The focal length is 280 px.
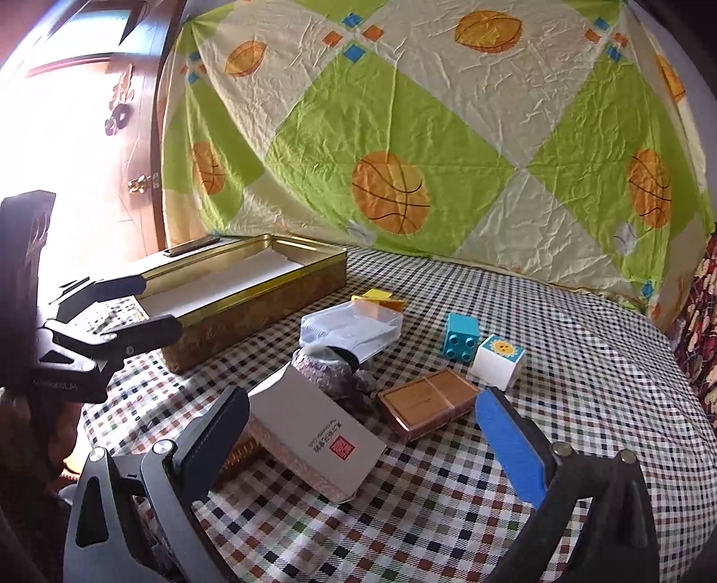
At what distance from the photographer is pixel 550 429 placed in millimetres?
169

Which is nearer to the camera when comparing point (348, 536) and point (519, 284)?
point (348, 536)

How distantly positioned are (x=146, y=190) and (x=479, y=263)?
1048 millimetres

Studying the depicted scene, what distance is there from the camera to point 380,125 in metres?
0.433

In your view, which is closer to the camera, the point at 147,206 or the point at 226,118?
the point at 226,118

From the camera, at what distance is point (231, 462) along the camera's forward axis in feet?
0.440

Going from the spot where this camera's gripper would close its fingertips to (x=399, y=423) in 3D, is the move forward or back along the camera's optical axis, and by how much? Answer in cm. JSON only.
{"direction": "forward", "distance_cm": 3.9}

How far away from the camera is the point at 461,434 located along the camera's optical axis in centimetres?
17.5

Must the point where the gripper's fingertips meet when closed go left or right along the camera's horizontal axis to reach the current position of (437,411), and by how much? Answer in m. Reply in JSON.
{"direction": "right", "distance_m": 0.050}

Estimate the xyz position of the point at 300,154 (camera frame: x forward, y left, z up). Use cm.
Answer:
(50.9, 13.1, 32.7)

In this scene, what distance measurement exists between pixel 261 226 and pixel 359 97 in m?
0.394

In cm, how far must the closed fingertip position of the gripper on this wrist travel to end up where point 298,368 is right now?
6.6

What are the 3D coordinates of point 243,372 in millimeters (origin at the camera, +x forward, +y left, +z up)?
(225, 105, -57)

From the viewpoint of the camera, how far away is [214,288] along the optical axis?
37.0 cm

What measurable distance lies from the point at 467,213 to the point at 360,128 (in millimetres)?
258

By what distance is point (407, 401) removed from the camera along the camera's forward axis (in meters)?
0.185

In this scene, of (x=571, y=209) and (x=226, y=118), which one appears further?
(x=226, y=118)

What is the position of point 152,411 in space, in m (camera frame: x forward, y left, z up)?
(0.164, 0.170, -0.083)

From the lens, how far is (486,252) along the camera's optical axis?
473mm

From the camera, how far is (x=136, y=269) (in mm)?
476

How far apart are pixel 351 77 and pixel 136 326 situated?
556 mm

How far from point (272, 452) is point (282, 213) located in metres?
0.589

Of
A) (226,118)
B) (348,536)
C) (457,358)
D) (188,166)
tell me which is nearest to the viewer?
(348,536)

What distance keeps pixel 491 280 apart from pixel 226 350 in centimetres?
43.3

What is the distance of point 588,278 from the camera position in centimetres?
39.6

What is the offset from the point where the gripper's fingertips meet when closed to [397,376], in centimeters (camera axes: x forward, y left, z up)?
(10.4, -3.0, -2.2)

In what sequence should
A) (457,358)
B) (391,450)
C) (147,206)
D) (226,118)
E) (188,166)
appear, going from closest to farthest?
1. (391,450)
2. (457,358)
3. (226,118)
4. (188,166)
5. (147,206)
